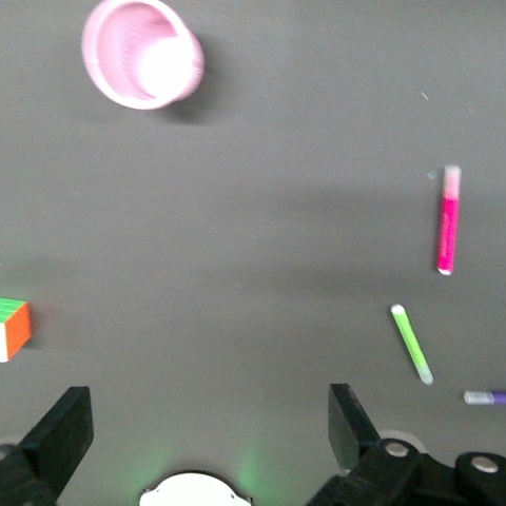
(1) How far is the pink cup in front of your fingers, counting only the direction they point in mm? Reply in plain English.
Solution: Roughly 295 millimetres ahead of the tips.
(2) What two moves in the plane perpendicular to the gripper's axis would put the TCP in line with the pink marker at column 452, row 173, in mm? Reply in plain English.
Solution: The gripper should go 259 millimetres right and 132 millimetres up.
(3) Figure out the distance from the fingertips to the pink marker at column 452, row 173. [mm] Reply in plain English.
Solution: I'd put it at 432 millimetres.
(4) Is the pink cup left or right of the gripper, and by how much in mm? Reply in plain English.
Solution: Something like 91 millimetres left.
